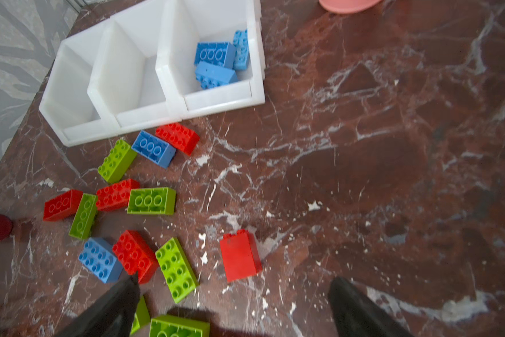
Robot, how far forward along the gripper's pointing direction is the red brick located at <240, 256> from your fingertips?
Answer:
7.8 cm in the pointing direction.
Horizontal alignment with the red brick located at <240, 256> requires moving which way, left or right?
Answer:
Right, no doubt.
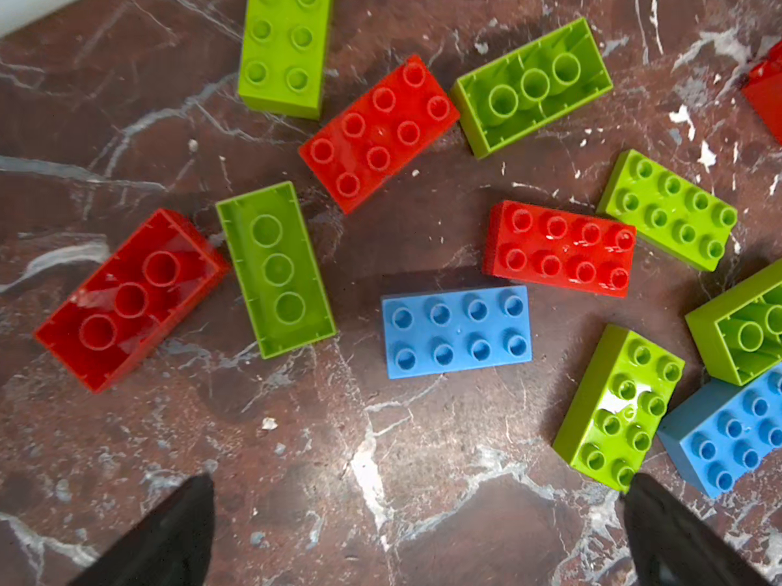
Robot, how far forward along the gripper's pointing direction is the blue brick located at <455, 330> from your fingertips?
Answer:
9.3 cm in the pointing direction.
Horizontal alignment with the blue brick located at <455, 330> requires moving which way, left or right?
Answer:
Right, no doubt.
